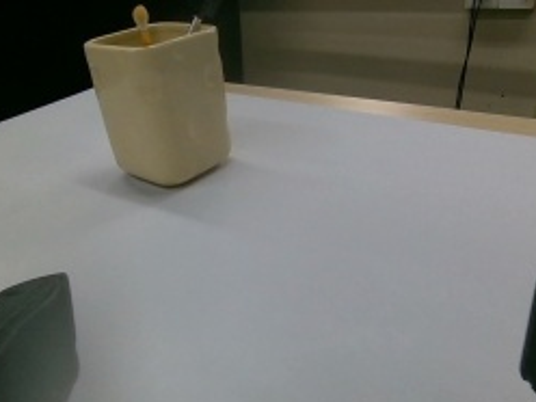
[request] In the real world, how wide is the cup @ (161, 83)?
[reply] 9.8 centimeters.
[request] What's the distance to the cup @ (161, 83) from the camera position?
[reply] 33.2 centimeters.
